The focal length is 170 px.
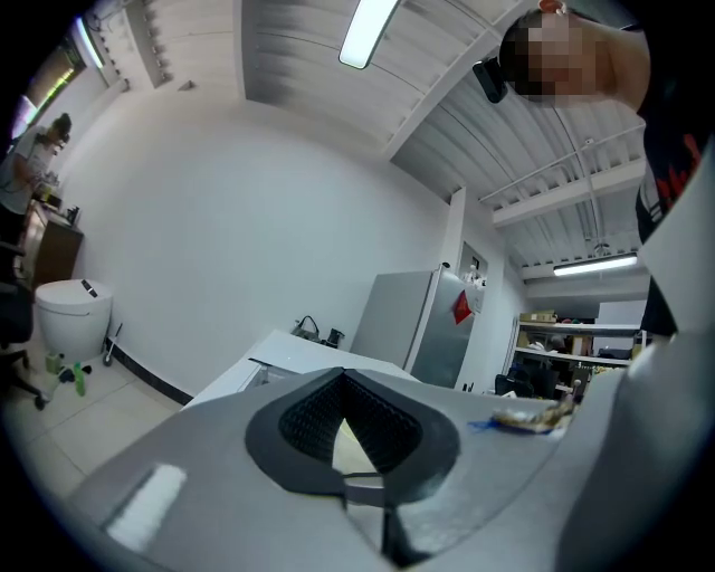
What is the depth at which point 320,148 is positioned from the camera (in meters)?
1.239

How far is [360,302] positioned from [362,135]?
5.464 feet

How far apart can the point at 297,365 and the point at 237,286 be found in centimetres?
99.3

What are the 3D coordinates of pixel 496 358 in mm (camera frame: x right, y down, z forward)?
(1920, 1055, 1884)

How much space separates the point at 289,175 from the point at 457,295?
1.443 metres

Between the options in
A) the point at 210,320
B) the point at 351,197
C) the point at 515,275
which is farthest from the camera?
the point at 515,275

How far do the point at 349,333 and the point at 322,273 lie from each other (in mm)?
484

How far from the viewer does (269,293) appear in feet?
3.443

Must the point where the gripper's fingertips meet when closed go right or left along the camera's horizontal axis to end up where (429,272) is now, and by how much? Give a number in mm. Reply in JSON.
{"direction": "right", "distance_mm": 339}

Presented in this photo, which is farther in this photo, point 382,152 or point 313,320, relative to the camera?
point 382,152

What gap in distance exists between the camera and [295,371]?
260 millimetres

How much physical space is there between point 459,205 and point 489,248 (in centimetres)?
59.5

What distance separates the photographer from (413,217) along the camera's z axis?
151.2 centimetres

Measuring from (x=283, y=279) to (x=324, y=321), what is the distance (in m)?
0.406

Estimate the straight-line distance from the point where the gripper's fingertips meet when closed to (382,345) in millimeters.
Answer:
816

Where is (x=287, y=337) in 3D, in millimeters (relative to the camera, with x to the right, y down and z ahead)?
(-209, 157, 450)

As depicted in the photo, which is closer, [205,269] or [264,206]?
[205,269]

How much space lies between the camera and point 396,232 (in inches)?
56.09

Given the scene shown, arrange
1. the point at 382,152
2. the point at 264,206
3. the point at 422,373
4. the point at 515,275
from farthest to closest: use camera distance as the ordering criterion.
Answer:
the point at 515,275 → the point at 382,152 → the point at 264,206 → the point at 422,373

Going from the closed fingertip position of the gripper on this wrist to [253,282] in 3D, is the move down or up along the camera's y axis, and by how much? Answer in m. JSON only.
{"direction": "up", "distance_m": 0.063}

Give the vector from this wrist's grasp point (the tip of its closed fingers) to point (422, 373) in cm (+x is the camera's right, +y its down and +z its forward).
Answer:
(28.0, 36.4, 58.8)

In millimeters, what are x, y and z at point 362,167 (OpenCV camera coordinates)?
(19, -1071, 1366)

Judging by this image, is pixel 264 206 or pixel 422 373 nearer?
pixel 422 373

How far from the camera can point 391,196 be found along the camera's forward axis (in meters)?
1.443

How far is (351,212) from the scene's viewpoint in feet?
4.242

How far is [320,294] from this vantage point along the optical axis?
1.166m

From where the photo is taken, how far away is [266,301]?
1038mm
